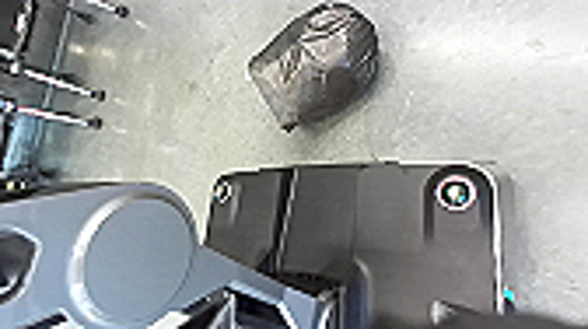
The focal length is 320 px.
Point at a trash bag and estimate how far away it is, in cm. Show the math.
Position in the image: (313, 71)
Edge pixels: (267, 96), (374, 29)
Apparent span = sqrt((374 - 267)**2 + (96 - 29)**2) = 126 px
Physical span ~ 31.5 cm
Distance = focal length * physical span / apparent span = 320 * 31.5 / 126 = 80.0 cm
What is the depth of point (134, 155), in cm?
160.1
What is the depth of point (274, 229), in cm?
69.9
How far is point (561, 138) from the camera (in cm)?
65.4
